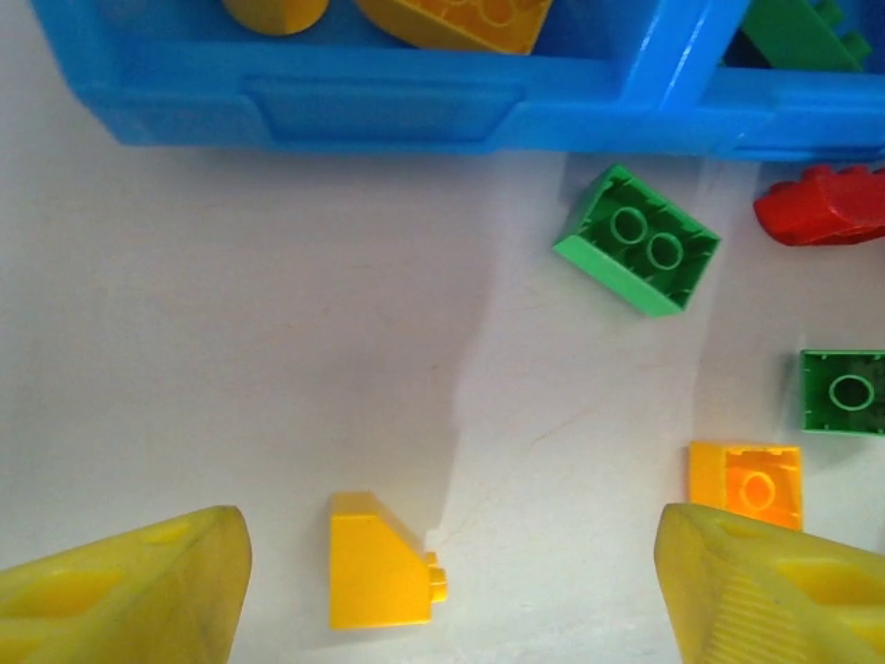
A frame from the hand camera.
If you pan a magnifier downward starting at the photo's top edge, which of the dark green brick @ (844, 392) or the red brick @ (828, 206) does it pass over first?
The red brick
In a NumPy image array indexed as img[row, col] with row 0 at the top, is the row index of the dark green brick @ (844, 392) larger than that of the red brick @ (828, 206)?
Yes
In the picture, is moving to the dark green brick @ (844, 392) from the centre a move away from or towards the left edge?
Away from
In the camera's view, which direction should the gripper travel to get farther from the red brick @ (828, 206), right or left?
Left
